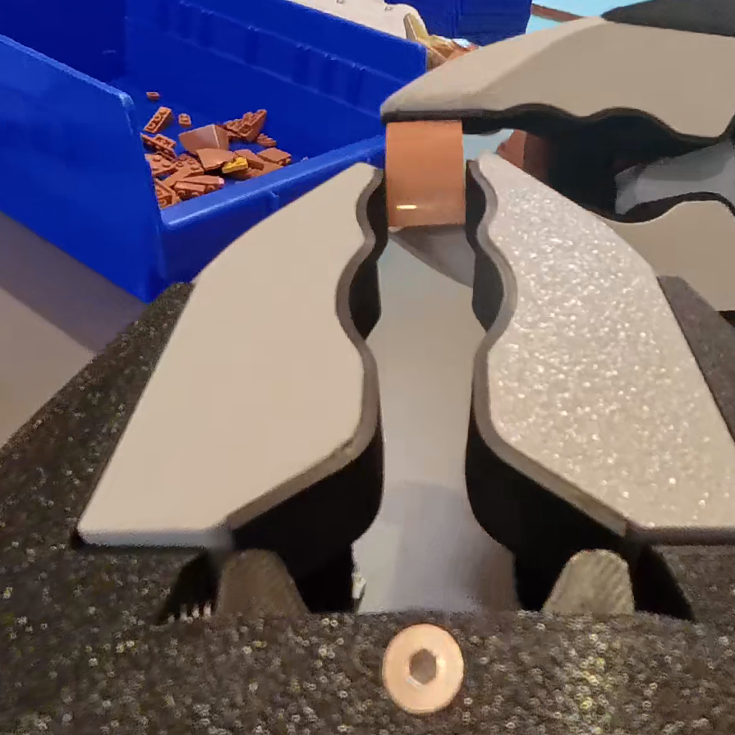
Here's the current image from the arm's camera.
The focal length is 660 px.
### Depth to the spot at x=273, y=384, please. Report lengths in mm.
82 mm

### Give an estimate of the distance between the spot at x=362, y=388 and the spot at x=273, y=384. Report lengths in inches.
0.4 in

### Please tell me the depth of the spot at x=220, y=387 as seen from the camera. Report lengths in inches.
3.3 in

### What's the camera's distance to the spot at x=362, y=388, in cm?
8.1 cm

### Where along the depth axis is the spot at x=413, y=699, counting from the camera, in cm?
5.9 cm

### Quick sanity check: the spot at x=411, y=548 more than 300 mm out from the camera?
no

